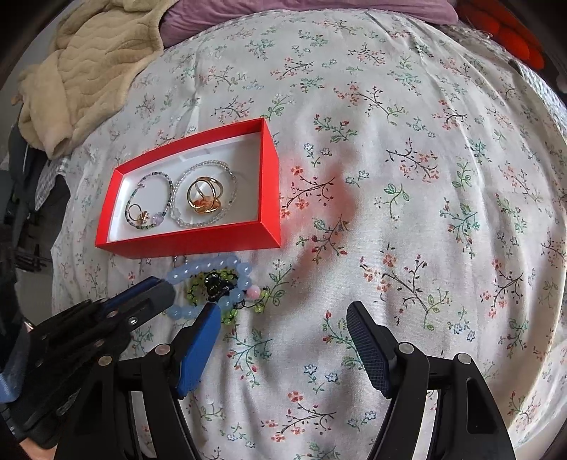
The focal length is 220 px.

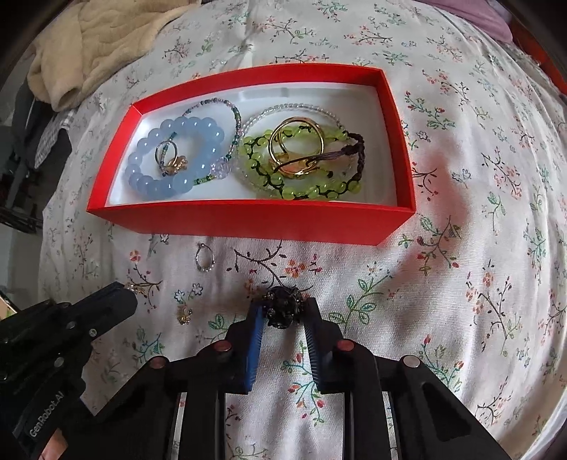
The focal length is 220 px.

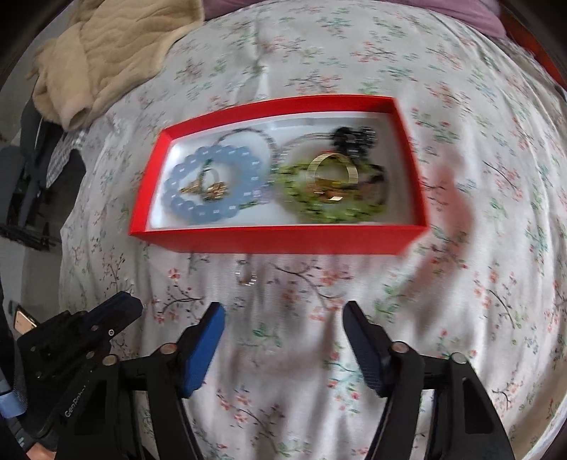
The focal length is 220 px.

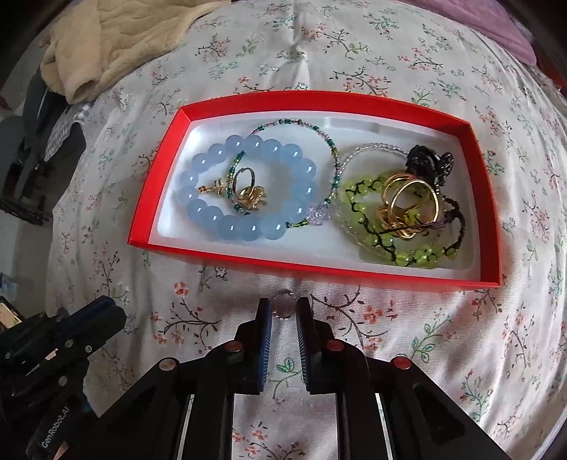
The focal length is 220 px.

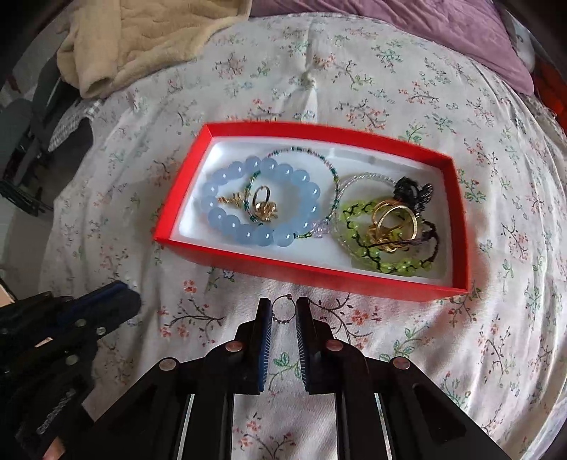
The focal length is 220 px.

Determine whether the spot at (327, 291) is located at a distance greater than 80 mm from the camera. yes
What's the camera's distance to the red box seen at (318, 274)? 111 mm
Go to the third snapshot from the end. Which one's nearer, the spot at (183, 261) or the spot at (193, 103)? the spot at (183, 261)
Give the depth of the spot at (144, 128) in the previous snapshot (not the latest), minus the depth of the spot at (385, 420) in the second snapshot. 165 mm
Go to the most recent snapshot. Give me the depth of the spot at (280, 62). 234 mm
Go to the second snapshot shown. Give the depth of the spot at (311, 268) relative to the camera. 135 mm
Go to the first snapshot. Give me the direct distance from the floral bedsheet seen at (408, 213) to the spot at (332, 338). 125 mm
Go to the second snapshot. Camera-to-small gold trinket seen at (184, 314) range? 143 mm
